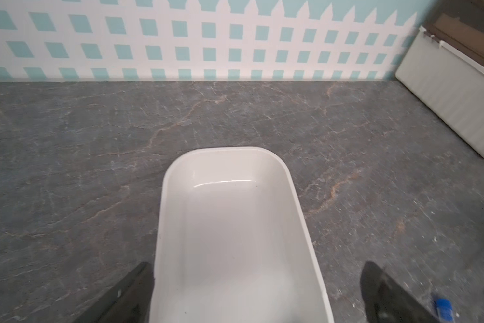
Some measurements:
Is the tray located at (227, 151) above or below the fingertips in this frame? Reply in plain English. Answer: In the frame, the tray located at (227, 151) is above the fingertips.
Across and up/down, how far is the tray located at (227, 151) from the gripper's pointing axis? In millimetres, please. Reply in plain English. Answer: In the tool frame, pointing the fingers straight at the tray located at (227, 151) calls for a shift of 38 millimetres to the left and 49 millimetres down.
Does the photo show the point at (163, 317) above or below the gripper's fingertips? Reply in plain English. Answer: In the photo, the point at (163, 317) is below the gripper's fingertips.
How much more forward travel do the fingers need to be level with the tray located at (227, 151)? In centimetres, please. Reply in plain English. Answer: In the gripper's forward direction, the gap from the tips to the tray located at (227, 151) measures 21.0 centimetres.
